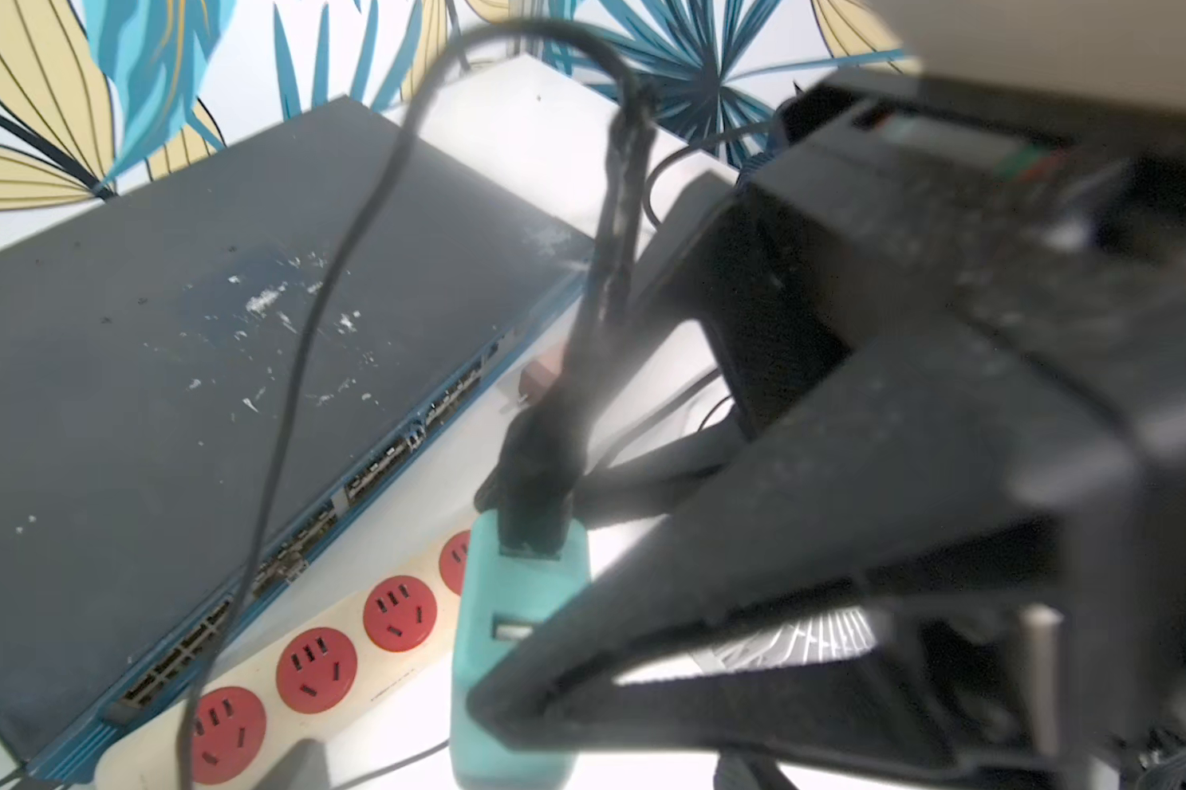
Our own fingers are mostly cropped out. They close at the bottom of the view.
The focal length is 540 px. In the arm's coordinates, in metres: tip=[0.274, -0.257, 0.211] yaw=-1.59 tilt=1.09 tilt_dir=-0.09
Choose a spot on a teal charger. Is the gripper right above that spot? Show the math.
Teal charger: at (518, 591)
Where the gripper would land: (520, 757)
Offset right in the image ~ -0.001 m
Offset up in the image ~ 0.024 m
Image right, in the arm's axes = (cos(yaw), sin(yaw)) = (cos(-1.59), sin(-1.59)) = (-0.019, -1.000)
Image up, in the arm's axes = (-sin(yaw), cos(yaw)) = (1.000, -0.019)
Move = offset right * image right + offset up * image up = -0.001 * (-0.019, -1.000) + 0.024 * (1.000, -0.019) = (0.024, 0.001) m
New position = tip + move = (0.274, -0.257) + (0.024, 0.001) = (0.298, -0.256) m
Length of the move = sqrt(0.024**2 + 0.001**2) = 0.024 m
Lined up (within 0.02 m)? 0.024 >= 0.02, so no
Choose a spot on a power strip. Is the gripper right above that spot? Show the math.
Power strip: at (300, 690)
Where the gripper would land: (520, 757)
Offset right in the image ~ -0.083 m
Offset up in the image ~ 0.047 m
Image right, in the arm's axes = (cos(yaw), sin(yaw)) = (cos(-1.59), sin(-1.59)) = (-0.019, -1.000)
Image up, in the arm's axes = (-sin(yaw), cos(yaw)) = (1.000, -0.019)
Move = offset right * image right + offset up * image up = -0.083 * (-0.019, -1.000) + 0.047 * (1.000, -0.019) = (0.049, 0.082) m
New position = tip + move = (0.274, -0.257) + (0.049, 0.082) = (0.323, -0.175) m
Length of the move = sqrt(0.049**2 + 0.082**2) = 0.096 m
Lined up (within 0.02 m)? 0.096 >= 0.02, so no
